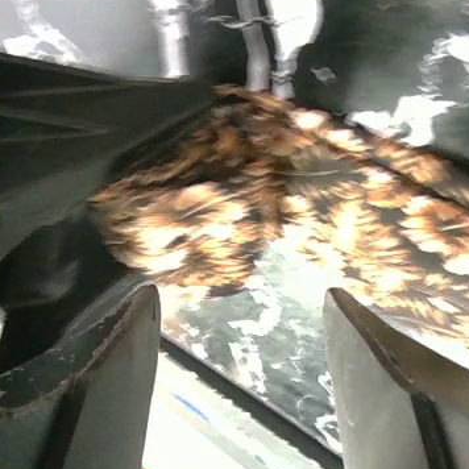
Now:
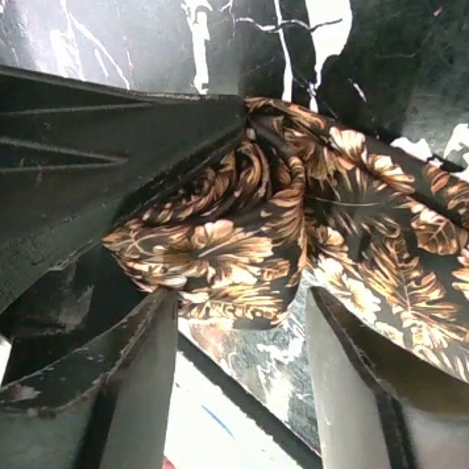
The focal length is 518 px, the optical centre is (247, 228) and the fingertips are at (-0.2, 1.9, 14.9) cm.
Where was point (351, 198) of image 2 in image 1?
[310, 168]
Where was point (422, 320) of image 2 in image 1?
[380, 269]
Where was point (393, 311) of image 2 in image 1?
[356, 265]
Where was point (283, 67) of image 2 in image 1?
[246, 61]
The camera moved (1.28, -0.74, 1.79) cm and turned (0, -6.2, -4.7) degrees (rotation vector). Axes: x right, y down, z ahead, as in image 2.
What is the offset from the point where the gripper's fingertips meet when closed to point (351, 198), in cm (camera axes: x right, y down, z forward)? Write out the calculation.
In image 1: (310, 168)
Lens distortion: small
Corrected for the turn = (310, 168) rotated by (0, 6.2, 4.7) degrees = (373, 175)
Disparity in y = 175 − 198 = -23 px
Pixels from centre = 175 − 228 = -53 px
Depth = (focal length × move down − pixels from centre × move ahead) ÷ disparity = (518 × (-0.74) − (-53) × 1.79) ÷ (-23) = (-383.32 − (-94.87)) ÷ (-23) = -288.45 ÷ (-23) = 12.5 cm
Right of the camera = (x − centre x) × depth ÷ focal length = (351 − 247) × 12.5 ÷ 518 = 2.5 cm
Down from the camera = (y − centre y) × depth ÷ focal length = (198 − 228) × 12.5 ÷ 518 = -0.7 cm
From the fingertips = (right, down, depth) − fingertips = (2.5, -0.7, 12.5) − (-0.2, 1.9, 14.9) = (2.7, -2.6, -2.4) cm
Would closing now pinch that exact spot? no
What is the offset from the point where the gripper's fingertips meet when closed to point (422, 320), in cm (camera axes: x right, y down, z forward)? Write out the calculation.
In image 1: (380, 269)
Lens distortion: small
Corrected for the turn = (380, 269) rotated by (0, 6.2, 4.7) degrees = (438, 284)
Disparity in y = 284 − 320 = -36 px
Pixels from centre = 284 − 228 = 56 px
Depth = (focal length × move down − pixels from centre × move ahead) ÷ disparity = (518 × (-0.74) − 56 × 1.79) ÷ (-36) = (-383.32 − 100.24) ÷ (-36) = -483.56 ÷ (-36) = 13.4 cm
Right of the camera = (x − centre x) × depth ÷ focal length = (422 − 247) × 13.4 ÷ 518 = 4.5 cm
Down from the camera = (y − centre y) × depth ÷ focal length = (320 − 228) × 13.4 ÷ 518 = 2.4 cm
From the fingertips = (right, down, depth) − fingertips = (4.5, 2.4, 13.4) − (-0.2, 1.9, 14.9) = (4.7, 0.5, -1.5) cm
Would closing now pinch that exact spot? maybe
